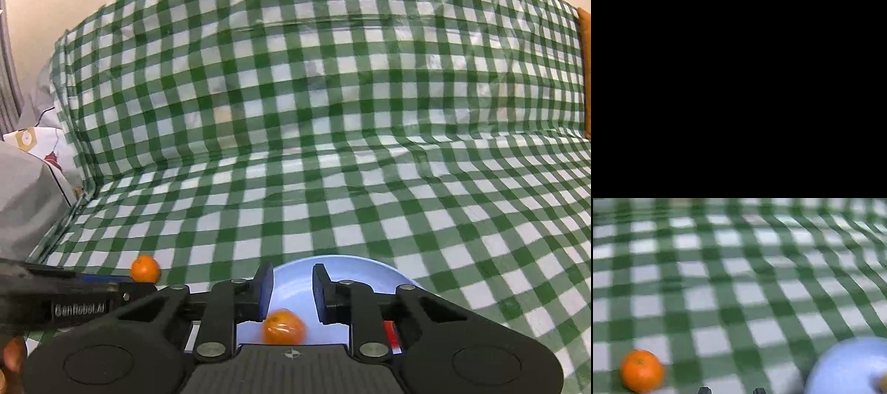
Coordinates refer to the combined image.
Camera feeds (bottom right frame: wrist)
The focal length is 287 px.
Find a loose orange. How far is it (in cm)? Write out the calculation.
Location: (641, 370)
Edge pixels: (625, 356), (658, 388)
Span in pixels = √((658 - 625)² + (388 - 356)²) = 46 px
Actual span ≈ 4.1 cm
Distance = focal length × actual span / span in pixels = 287 × 4.1 / 46 = 25.6 cm
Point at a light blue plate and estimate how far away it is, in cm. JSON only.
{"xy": [841, 376], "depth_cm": 27.6}
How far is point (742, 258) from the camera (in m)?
0.389
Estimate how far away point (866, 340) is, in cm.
29.1
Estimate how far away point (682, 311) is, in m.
0.313
